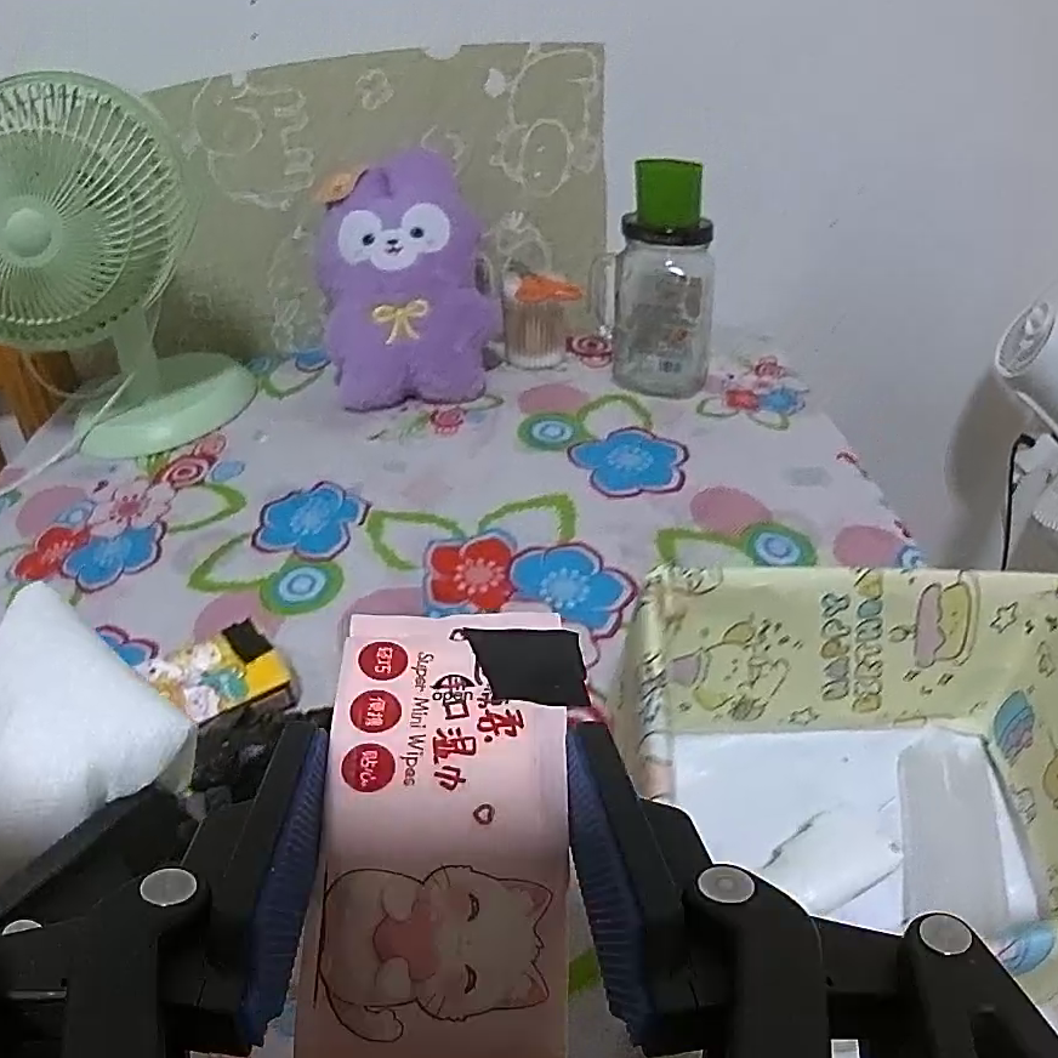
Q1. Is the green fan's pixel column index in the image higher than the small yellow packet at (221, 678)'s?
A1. no

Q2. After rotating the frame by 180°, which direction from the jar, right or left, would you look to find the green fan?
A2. right

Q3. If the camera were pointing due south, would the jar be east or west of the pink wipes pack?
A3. west

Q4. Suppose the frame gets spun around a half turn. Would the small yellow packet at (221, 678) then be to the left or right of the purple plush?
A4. right

